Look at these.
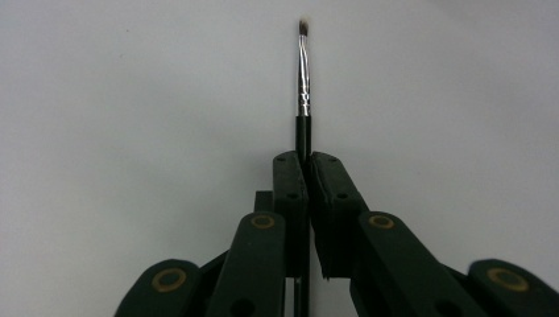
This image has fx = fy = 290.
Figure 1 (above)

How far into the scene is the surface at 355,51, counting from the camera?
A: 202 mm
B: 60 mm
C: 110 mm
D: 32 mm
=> C
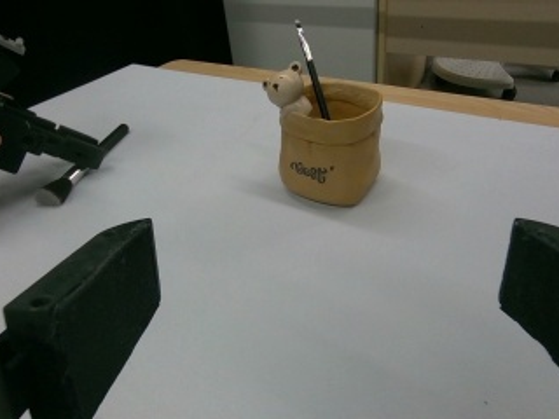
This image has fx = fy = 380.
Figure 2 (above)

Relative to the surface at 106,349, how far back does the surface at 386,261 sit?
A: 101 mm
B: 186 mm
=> B
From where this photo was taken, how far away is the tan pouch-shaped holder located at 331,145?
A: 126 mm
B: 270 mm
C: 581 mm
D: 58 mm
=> B
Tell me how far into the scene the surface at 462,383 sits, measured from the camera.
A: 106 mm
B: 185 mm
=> B
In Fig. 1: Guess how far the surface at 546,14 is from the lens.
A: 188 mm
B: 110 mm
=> B
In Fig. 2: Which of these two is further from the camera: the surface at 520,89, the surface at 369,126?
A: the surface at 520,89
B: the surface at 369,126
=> A
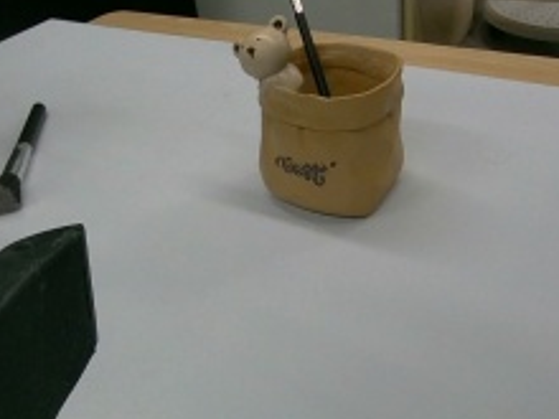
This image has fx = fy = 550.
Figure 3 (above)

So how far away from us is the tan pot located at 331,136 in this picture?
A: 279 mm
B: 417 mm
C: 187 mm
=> A
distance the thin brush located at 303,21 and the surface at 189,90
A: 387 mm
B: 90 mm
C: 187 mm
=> C
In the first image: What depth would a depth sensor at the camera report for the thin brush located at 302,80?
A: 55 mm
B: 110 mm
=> B
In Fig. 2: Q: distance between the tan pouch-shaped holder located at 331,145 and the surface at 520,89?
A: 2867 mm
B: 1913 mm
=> B
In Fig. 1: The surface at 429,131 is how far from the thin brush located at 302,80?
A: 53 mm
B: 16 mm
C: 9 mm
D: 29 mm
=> A
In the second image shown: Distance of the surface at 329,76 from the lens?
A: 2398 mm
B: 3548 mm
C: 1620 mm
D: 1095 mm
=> C
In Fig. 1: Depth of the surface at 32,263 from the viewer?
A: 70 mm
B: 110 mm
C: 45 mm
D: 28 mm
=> B
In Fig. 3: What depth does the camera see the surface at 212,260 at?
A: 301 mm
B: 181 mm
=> A
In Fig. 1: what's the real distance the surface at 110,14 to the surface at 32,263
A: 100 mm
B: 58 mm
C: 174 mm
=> A
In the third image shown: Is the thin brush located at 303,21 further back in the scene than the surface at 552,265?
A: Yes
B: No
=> A
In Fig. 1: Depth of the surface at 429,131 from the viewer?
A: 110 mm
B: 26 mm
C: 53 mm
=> A
